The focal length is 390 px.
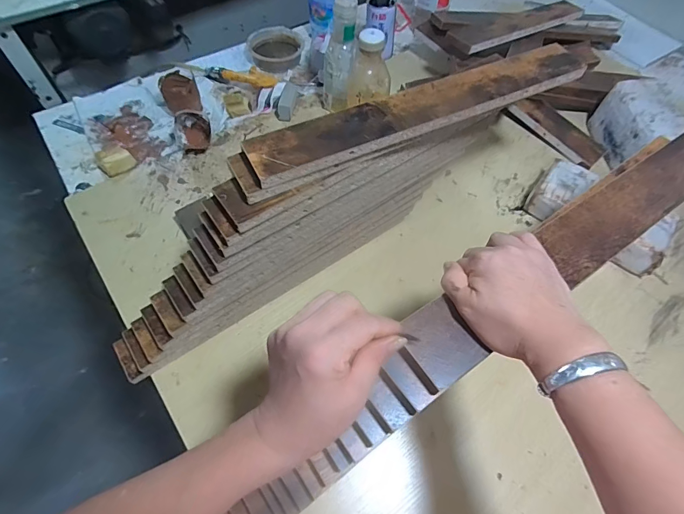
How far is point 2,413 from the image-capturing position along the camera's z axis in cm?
130.9

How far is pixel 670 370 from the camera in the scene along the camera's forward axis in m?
0.549

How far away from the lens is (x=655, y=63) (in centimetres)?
94.3

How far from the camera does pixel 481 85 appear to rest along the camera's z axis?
18.97 inches

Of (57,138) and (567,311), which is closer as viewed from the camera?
(567,311)

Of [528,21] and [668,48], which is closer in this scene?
[528,21]

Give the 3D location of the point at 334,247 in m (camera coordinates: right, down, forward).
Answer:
(-0.012, -0.015, 0.574)

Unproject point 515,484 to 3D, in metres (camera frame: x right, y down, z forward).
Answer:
(0.211, 0.276, 0.469)

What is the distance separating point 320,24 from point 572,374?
0.919 meters

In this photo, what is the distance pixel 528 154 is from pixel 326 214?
0.498 meters

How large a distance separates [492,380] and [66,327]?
5.013 ft

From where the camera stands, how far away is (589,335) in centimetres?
27.1

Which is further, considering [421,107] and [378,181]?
[378,181]

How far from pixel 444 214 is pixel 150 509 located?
1.884 feet

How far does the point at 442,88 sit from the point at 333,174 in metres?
0.180

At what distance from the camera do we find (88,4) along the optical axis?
0.984m

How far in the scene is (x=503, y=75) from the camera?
49.4 centimetres

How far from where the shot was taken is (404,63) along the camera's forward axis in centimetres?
89.2

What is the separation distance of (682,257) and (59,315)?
1.828 metres

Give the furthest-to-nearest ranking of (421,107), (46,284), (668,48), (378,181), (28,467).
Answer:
(46,284) > (28,467) > (668,48) > (378,181) > (421,107)

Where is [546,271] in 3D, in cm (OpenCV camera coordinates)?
(16.7, 1.2, 31.6)

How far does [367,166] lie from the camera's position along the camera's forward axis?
0.469 meters

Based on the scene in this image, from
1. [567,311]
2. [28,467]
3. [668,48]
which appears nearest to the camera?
[567,311]
